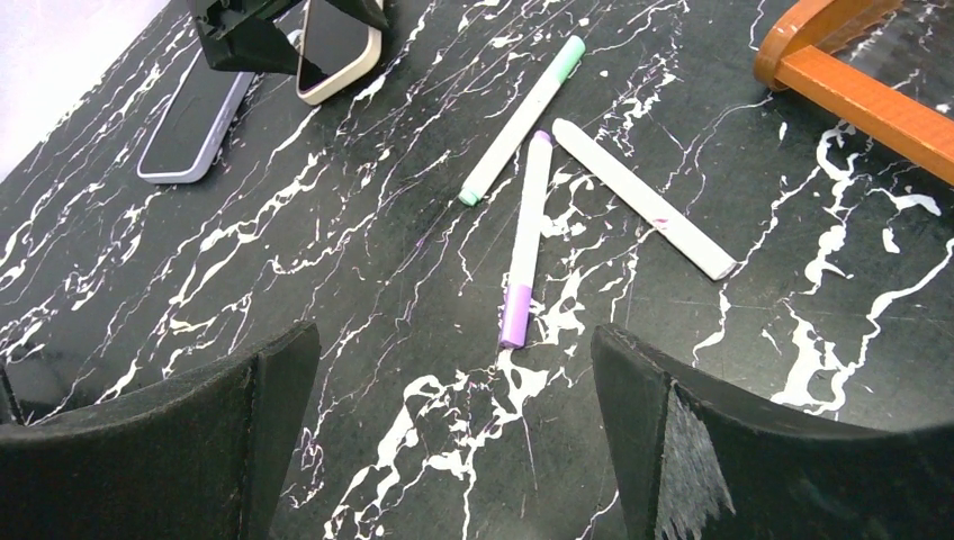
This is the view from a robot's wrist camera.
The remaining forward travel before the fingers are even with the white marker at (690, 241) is 69 mm.
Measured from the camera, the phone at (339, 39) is 360 mm away.
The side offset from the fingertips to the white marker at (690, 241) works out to 105 mm right.
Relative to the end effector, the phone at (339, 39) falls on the left.
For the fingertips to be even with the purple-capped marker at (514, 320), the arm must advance 50 mm.
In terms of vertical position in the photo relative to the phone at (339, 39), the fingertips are further down.
